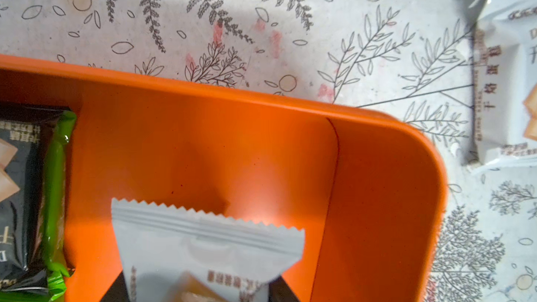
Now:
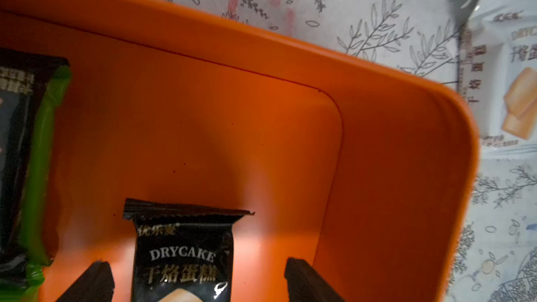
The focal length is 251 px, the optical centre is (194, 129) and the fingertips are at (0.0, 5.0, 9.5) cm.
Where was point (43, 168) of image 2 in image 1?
[58, 196]
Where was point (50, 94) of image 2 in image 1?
[58, 134]
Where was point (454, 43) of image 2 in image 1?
[466, 44]
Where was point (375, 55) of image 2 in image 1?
[371, 66]
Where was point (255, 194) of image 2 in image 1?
[251, 207]
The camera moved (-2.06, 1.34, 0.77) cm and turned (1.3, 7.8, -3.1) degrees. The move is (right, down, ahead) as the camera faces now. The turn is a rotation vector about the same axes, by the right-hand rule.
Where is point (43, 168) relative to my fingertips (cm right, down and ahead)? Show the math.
Match in image 1: (58, 196)
Lens distortion: small
Without the rotation = (58, 196) rotated by (-1.3, -7.8, 3.1) degrees = (5, 199)
Shift in x = 5 - 43 = -38 px
Pixels from centre = 5 - 194 = -189 px
Depth = (focal length * move right - pixels from centre * move ahead) / shift = (251 * (-2.06) - (-189) * 0.77) / (-38) = (-517.06 - (-145.53)) / (-38) = -371.53 / (-38) = 9.8 cm
Right of the camera = (x - centre x) * depth / focal length = (43 - 194) * 9.8 / 251 = -5.9 cm
Down from the camera = (y - centre y) * depth / focal length = (168 - 129) * 9.8 / 251 = 1.5 cm
From the fingertips = (right, down, depth) - fingertips = (-5.9, 1.5, 9.8) - (0.0, 5.0, 9.5) = (-5.9, -3.5, 0.3) cm
Between the fingers? no
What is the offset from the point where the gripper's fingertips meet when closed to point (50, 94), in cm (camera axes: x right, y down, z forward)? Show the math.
Match in image 1: (58, 134)
Lens distortion: small
Without the rotation = (58, 134) rotated by (-1.3, -7.8, 3.1) degrees = (10, 131)
Shift in x = 10 - 50 = -40 px
Pixels from centre = 10 - 194 = -184 px
Depth = (focal length * move right - pixels from centre * move ahead) / shift = (251 * (-2.06) - (-184) * 0.77) / (-40) = (-517.06 - (-141.68)) / (-40) = -375.38 / (-40) = 9.4 cm
Right of the camera = (x - centre x) * depth / focal length = (50 - 194) * 9.4 / 251 = -5.4 cm
Down from the camera = (y - centre y) * depth / focal length = (94 - 129) * 9.4 / 251 = -1.3 cm
From the fingertips = (right, down, depth) - fingertips = (-5.4, -1.3, 9.4) - (0.0, 5.0, 9.5) = (-5.4, -6.3, -0.1) cm
Between the fingers? no
